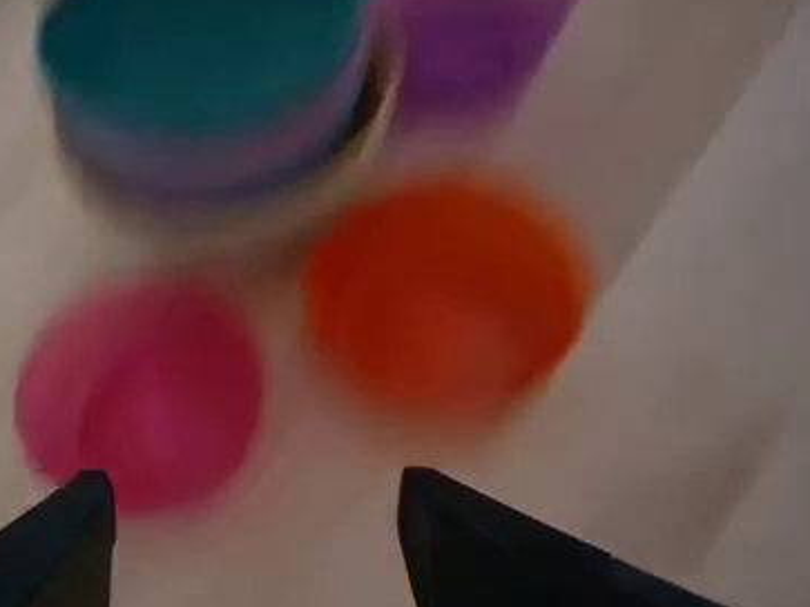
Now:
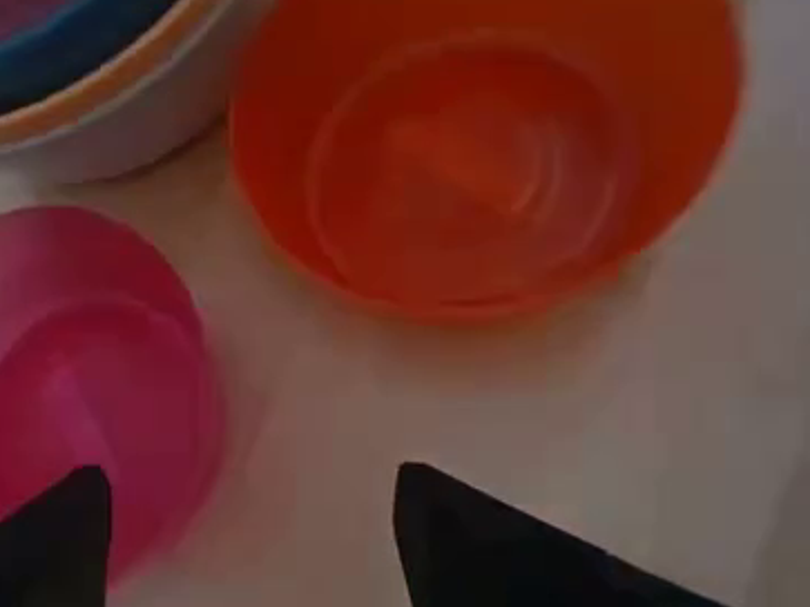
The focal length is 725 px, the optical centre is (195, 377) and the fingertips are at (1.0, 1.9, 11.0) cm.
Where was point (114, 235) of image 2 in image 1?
[214, 307]
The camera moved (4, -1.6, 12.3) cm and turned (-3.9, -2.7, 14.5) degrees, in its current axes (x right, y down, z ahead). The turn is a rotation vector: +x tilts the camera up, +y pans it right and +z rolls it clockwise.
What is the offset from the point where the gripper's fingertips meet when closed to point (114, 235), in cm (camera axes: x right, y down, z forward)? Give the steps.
In image 1: (214, 307)
Lens distortion: small
Without the rotation = (214, 307) rotated by (3.9, 2.7, -14.5) degrees = (224, 250)
Parallax in x = 224 - 114 = 110 px
Pixels from centre = 224 - 195 = 29 px
Depth = (focal length × move right - pixels from centre × move ahead) / parallax = (725 × 4 - 29 × 12.3) / 110 = (2900 - 356.7) / 110 = 2543.3 / 110 = 23.1 cm
Right of the camera = (x - centre x) × depth / focal length = (114 - 195) × 23.1 / 725 = -2.6 cm
Down from the camera = (y - centre y) × depth / focal length = (235 - 377) × 23.1 / 725 = -4.5 cm
Offset = (right, down, depth) - fingertips = (-2.6, -4.5, 23.1) - (1.0, 1.9, 11.0) = (-3.6, -6.4, 12.1) cm
Between the fingers? no
